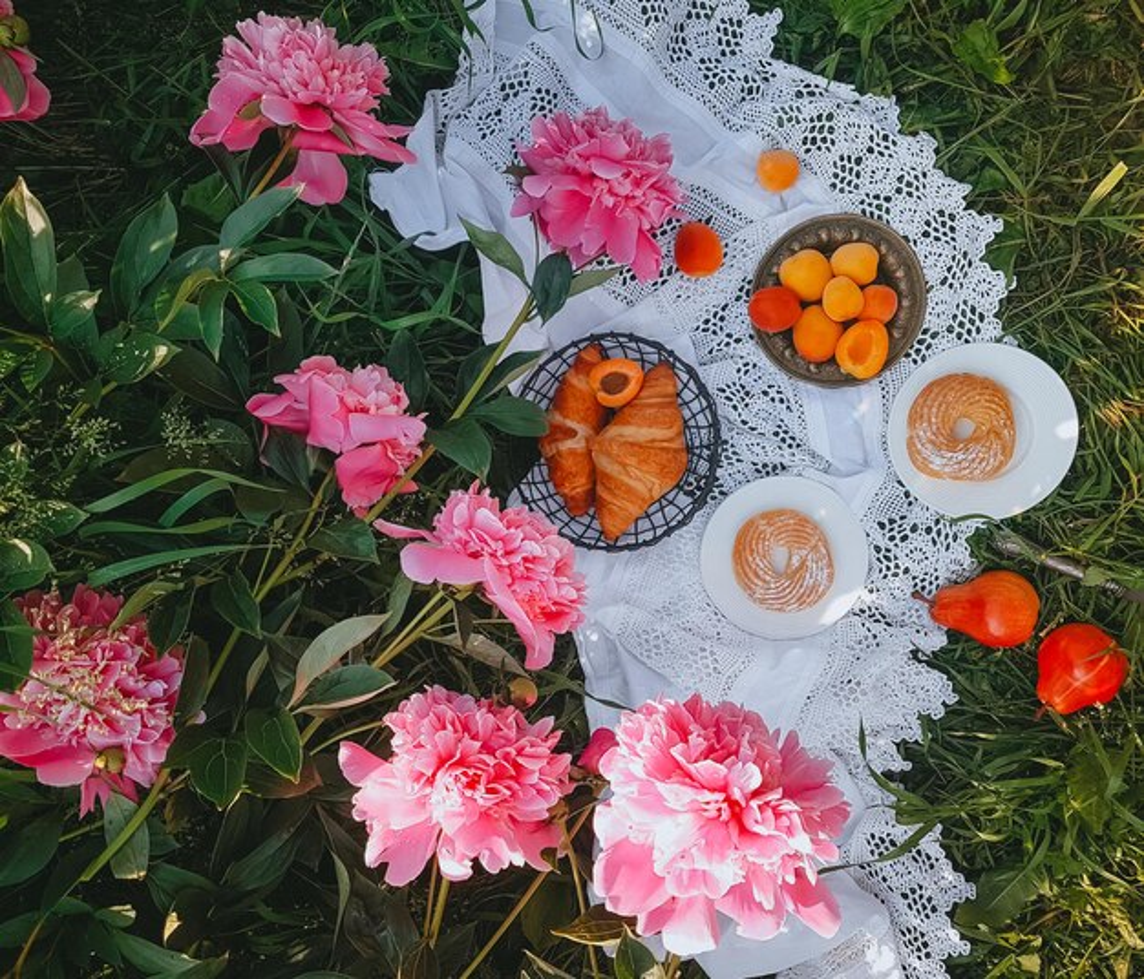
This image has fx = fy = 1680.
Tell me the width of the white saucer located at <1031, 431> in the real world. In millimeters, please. 158
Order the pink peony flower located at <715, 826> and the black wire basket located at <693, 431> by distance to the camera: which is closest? pink peony flower
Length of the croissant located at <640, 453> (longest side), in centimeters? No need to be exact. 15
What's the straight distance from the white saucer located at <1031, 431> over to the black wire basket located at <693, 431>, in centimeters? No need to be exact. 29
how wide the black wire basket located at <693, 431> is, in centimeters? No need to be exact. 18
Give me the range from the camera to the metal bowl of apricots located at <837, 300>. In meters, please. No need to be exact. 1.40
